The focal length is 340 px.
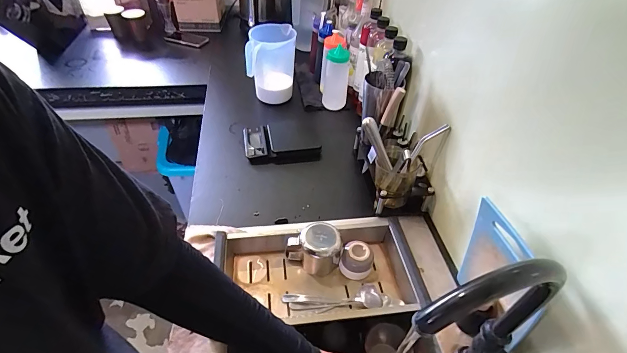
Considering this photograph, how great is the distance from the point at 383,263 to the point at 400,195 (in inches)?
5.89

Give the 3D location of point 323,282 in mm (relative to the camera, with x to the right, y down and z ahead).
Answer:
(20, 214, 691)

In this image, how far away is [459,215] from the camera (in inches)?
24.99

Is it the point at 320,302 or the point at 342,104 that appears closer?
the point at 320,302

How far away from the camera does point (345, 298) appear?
0.644 m

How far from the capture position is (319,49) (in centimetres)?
107.0

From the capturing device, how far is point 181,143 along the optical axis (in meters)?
1.501

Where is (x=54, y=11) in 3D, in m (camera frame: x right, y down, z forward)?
(-0.964, -0.616, 1.270)

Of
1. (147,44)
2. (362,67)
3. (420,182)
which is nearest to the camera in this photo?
(420,182)

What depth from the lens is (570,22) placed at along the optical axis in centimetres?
97.2

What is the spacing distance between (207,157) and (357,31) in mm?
553

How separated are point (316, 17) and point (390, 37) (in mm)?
396

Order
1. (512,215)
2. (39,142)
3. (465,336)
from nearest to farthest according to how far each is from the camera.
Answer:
(39,142) < (512,215) < (465,336)

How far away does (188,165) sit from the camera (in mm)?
1488

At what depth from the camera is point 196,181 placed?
2.641ft

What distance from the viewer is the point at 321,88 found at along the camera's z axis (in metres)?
1.113

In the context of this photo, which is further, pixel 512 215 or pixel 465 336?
pixel 465 336

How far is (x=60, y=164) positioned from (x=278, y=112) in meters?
0.811

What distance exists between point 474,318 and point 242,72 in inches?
46.03

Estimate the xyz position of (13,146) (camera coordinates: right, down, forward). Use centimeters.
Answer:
(-19.4, -1.9, 22.0)

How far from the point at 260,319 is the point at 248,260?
10.09 inches

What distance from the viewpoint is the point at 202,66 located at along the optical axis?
1211mm

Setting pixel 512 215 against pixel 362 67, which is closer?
pixel 512 215
